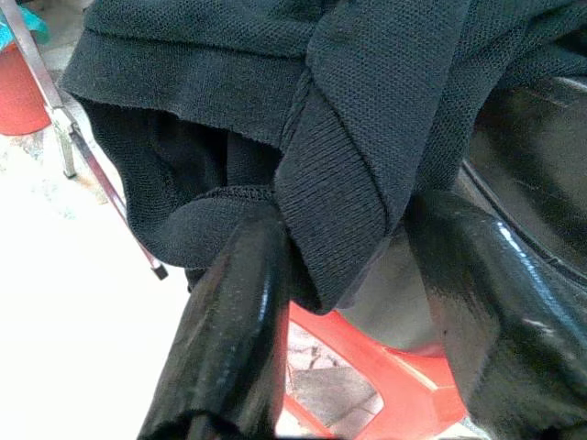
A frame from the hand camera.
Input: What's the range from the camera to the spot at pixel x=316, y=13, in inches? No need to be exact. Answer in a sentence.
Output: Relative to the camera, the spot at pixel x=316, y=13 sits at a depth of 4 in.
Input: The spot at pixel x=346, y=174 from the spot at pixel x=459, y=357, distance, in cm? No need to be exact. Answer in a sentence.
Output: The distance from the spot at pixel x=346, y=174 to the spot at pixel x=459, y=357 is 4 cm.
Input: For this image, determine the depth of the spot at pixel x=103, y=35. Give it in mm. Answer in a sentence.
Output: Measured from the camera, the spot at pixel x=103, y=35 is 105 mm away.
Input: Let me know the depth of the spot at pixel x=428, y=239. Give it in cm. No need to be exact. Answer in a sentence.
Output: The camera sees the spot at pixel x=428, y=239 at a depth of 8 cm.
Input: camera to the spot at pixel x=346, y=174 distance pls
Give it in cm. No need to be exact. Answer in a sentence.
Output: The z-distance from the camera to the spot at pixel x=346, y=174 is 8 cm.
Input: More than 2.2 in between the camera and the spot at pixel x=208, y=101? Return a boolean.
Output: True
